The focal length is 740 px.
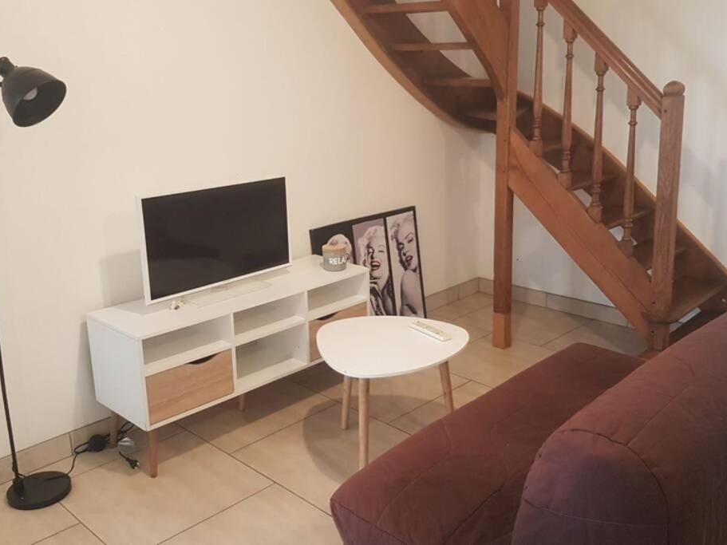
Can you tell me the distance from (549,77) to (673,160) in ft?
4.13

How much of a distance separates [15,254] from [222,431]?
107 cm

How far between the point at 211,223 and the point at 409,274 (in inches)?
61.8

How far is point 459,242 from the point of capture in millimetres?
4616

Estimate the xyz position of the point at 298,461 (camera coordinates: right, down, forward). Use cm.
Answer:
(-25, 73, 287)

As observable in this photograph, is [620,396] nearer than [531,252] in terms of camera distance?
Yes

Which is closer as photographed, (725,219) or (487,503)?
(487,503)

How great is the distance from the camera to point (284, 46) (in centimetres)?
340

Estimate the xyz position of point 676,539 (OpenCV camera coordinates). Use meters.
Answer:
(0.53, 0.45, 1.25)

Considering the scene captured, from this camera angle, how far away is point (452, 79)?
3.89 m

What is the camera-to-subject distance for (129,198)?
9.70 ft

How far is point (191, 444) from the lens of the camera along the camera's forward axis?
3010mm

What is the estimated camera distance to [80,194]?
9.20 feet

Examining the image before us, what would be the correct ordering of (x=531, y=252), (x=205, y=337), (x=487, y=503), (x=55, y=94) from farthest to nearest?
(x=531, y=252), (x=205, y=337), (x=55, y=94), (x=487, y=503)

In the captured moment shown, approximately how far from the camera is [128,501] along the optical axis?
264 centimetres

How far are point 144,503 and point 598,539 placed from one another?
1.83 m

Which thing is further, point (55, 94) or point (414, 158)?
point (414, 158)

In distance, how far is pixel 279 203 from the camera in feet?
10.4

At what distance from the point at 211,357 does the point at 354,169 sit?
144 cm

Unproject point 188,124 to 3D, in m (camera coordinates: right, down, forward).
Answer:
(-0.73, -0.62, 3.10)

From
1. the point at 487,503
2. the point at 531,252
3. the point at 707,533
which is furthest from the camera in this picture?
the point at 531,252

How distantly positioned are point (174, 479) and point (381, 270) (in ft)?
5.55

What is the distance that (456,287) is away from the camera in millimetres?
4663
